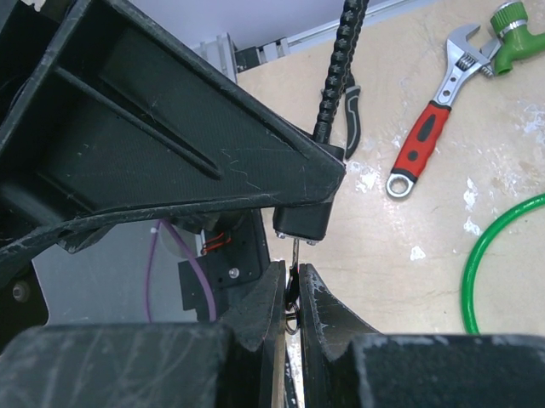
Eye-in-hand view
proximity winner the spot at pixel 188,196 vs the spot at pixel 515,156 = spot at pixel 188,196
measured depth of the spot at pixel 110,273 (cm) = 55
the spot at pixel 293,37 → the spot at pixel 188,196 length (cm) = 55
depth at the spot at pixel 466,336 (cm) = 3
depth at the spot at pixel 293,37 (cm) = 60
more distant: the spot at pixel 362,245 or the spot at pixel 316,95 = spot at pixel 316,95
